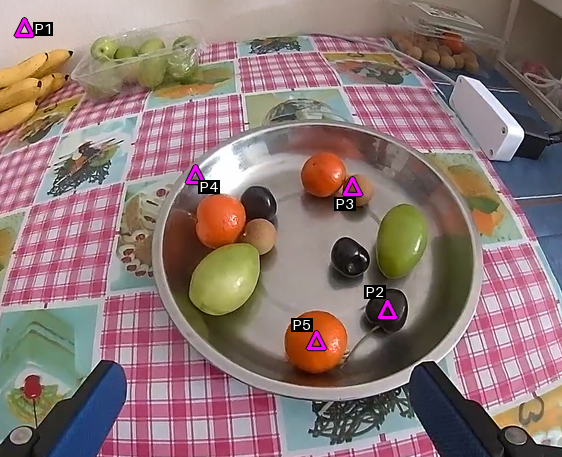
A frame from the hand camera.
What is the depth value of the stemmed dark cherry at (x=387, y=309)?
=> It's about 0.201 meters away.
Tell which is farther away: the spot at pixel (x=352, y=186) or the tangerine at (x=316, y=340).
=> Looks like the spot at pixel (x=352, y=186).
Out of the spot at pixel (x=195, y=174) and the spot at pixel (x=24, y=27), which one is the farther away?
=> The spot at pixel (x=24, y=27) is deeper.
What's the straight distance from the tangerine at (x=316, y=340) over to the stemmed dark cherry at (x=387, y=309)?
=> The distance is about 0.054 meters.
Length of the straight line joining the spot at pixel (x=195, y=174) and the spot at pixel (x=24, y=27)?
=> roughly 0.512 meters
